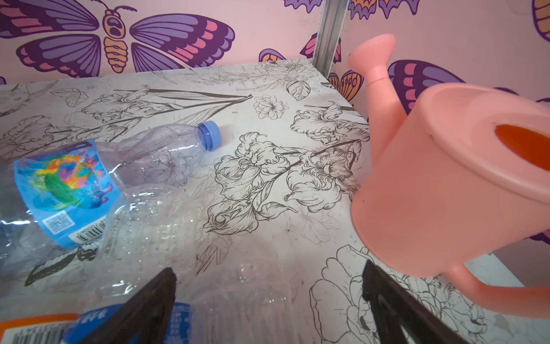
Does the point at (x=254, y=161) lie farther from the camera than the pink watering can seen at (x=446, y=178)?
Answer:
Yes.
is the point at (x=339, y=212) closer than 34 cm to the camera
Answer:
Yes.
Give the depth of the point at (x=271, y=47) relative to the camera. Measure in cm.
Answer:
About 41 cm.
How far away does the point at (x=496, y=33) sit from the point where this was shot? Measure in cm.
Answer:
About 19 cm.
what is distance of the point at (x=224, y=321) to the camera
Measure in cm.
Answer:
About 14 cm.
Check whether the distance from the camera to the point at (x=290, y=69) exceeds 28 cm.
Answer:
Yes.
